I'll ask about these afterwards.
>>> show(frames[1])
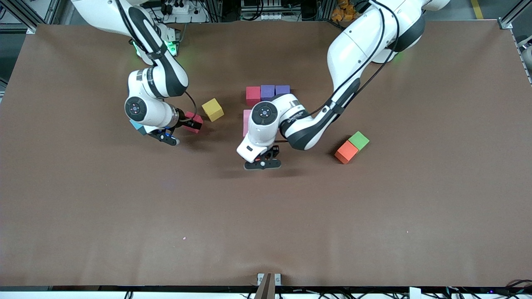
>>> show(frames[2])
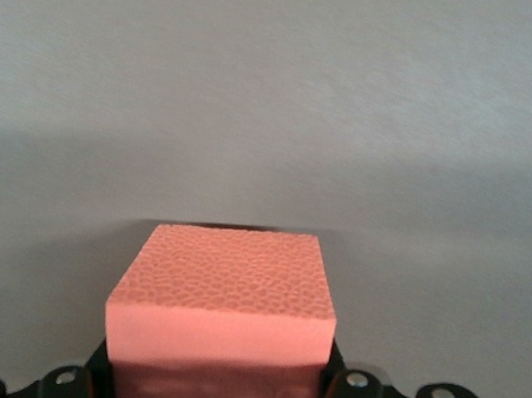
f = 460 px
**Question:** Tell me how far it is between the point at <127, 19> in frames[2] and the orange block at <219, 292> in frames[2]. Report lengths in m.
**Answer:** 0.118 metres

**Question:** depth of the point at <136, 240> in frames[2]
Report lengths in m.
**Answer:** 0.192 metres

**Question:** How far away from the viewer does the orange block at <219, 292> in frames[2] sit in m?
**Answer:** 0.127 metres

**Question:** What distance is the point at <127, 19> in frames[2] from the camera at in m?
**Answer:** 0.178 metres

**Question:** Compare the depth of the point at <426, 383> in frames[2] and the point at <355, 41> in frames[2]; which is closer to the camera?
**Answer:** the point at <355, 41> in frames[2]

